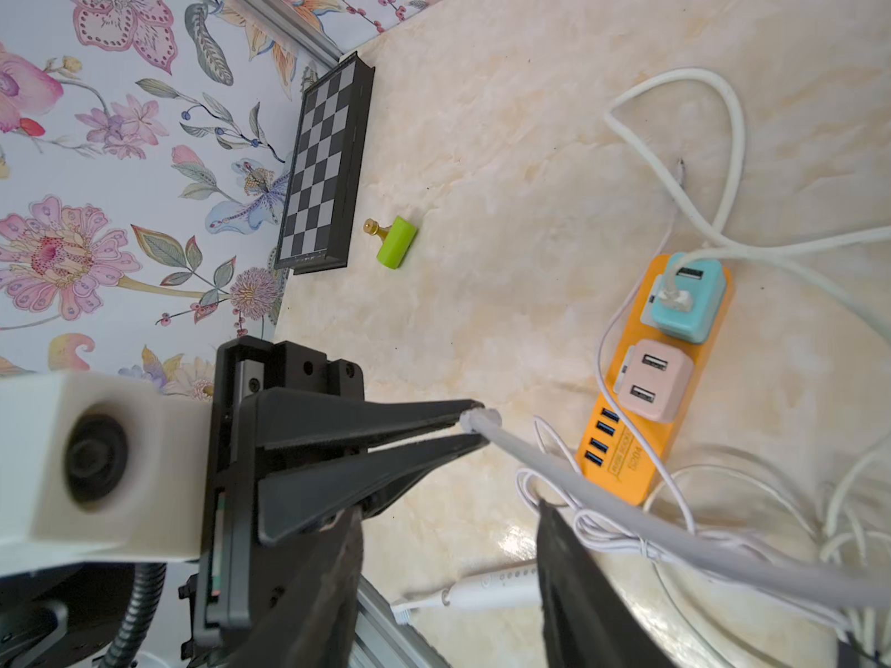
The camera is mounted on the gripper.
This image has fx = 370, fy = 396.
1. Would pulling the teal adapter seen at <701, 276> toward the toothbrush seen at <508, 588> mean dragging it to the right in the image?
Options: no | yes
no
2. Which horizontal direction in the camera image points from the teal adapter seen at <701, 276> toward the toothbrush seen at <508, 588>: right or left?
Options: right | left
left
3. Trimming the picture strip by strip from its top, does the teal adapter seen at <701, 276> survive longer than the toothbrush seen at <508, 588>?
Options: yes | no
no
